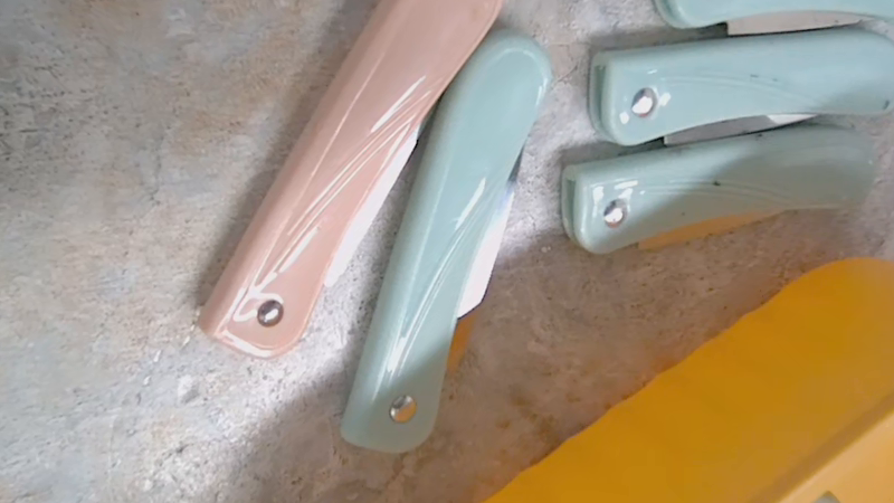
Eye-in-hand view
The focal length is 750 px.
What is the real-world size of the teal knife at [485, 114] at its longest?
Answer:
Around 3.7 inches
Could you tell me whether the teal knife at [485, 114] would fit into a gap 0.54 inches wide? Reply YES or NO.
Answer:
NO
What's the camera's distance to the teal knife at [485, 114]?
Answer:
Around 6.6 inches
